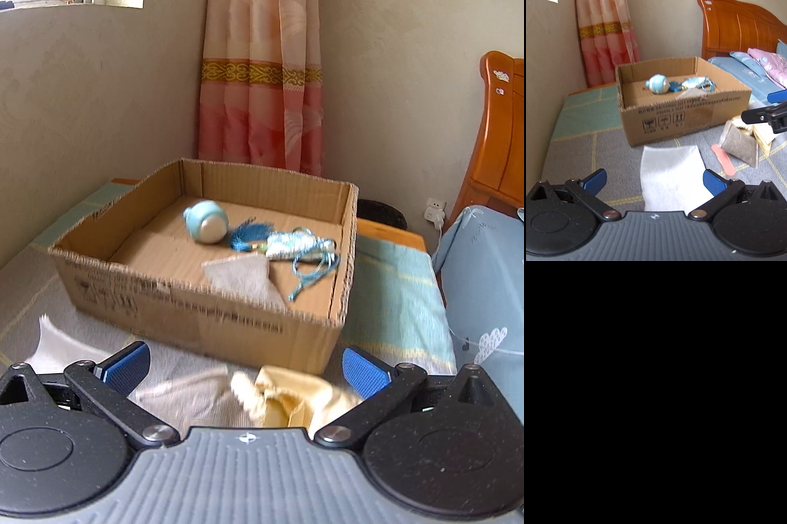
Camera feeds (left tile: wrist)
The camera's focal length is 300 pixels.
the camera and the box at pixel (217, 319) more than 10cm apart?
yep
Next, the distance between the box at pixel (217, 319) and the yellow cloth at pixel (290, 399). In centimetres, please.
about 7.6cm
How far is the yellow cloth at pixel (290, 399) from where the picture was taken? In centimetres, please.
about 19.2cm
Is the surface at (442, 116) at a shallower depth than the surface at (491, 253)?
nope
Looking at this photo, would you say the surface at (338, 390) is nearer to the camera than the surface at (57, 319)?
yep
